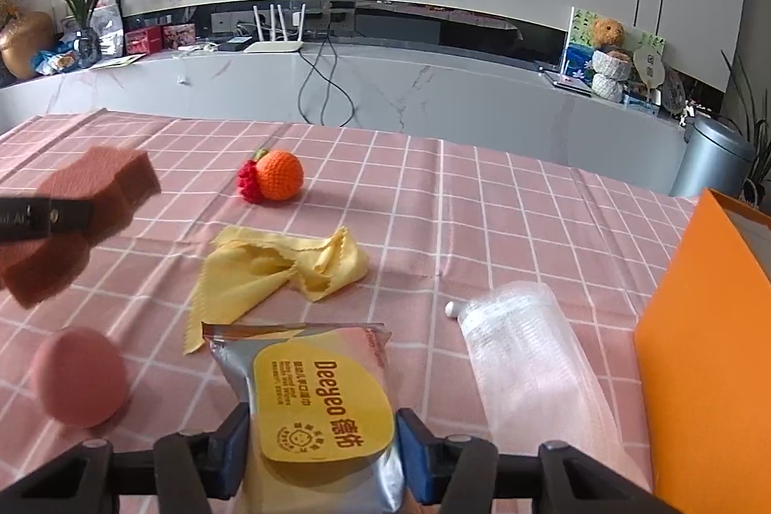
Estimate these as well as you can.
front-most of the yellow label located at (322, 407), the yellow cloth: yellow label
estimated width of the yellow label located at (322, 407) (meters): 0.04
